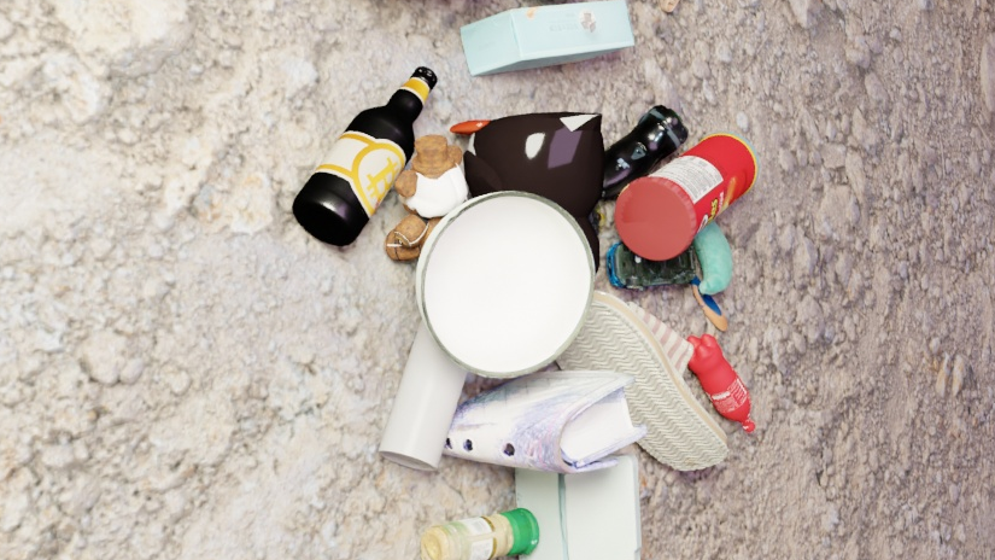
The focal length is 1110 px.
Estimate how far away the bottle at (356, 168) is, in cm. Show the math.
Opposite edges: (431, 69), (313, 236)
Physical span parallel to the image plane ≈ 17.4 cm
Span in pixels = √((431 − 313)² + (236 − 69)²) = 204 px
Distance = focal length × physical span / span in pixels = 1110 × 17.4 / 204 = 94.7 cm
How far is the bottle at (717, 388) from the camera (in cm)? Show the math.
Opposite edges: (691, 336), (752, 432)
Physical span parallel to the image plane ≈ 12.9 cm
Span in pixels = √((752 − 691)² + (432 − 336)²) = 114 px
Distance = focal length × physical span / span in pixels = 1110 × 12.9 / 114 = 125.6 cm
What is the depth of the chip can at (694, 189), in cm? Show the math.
Opposite edges: (621, 240), (755, 155)
Physical span parallel to the image plane ≈ 17.1 cm
Span in pixels = √((755 − 621)² + (240 − 155)²) = 159 px
Distance = focal length × physical span / span in pixels = 1110 × 17.1 / 159 = 119.4 cm
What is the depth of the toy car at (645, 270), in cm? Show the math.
Opposite edges: (604, 264), (699, 269)
Physical span parallel to the image plane ≈ 10.1 cm
Span in pixels = √((699 − 604)² + (269 − 264)²) = 95 px
Distance = focal length × physical span / span in pixels = 1110 × 10.1 / 95 = 118.0 cm
